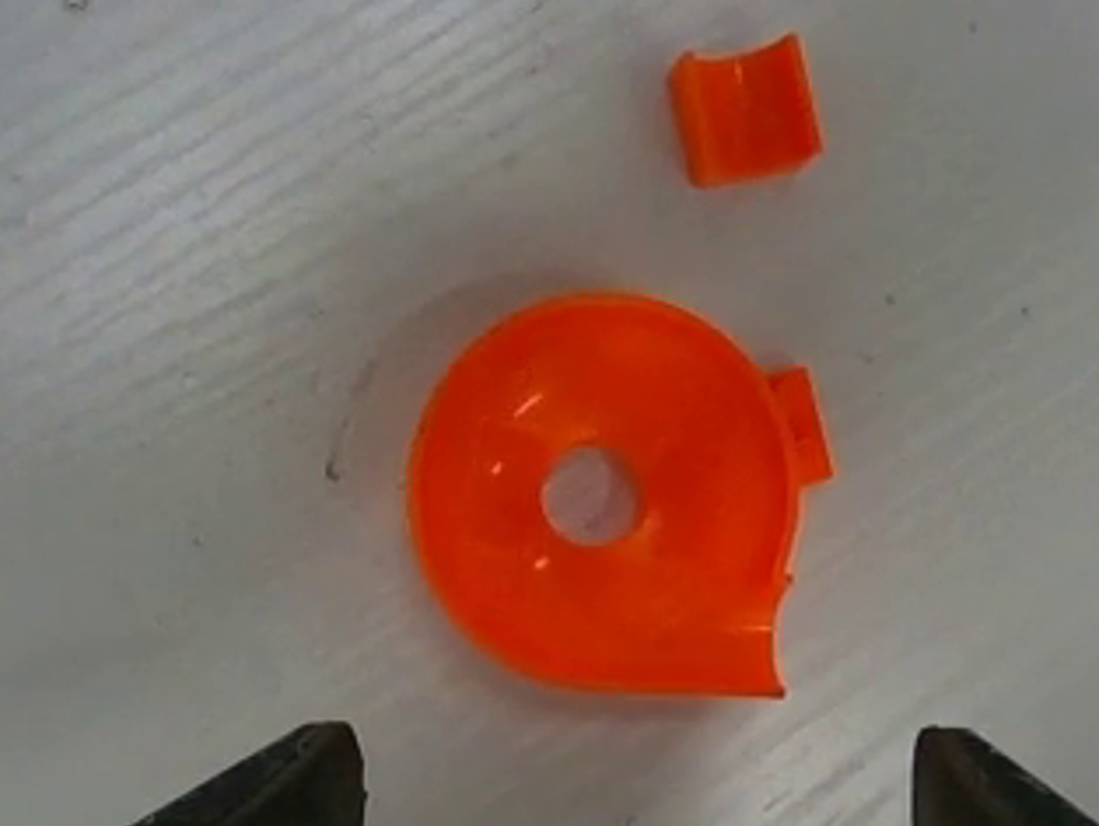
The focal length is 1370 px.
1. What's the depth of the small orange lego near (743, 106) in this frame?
18 cm
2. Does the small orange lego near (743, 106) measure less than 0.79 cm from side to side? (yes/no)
No
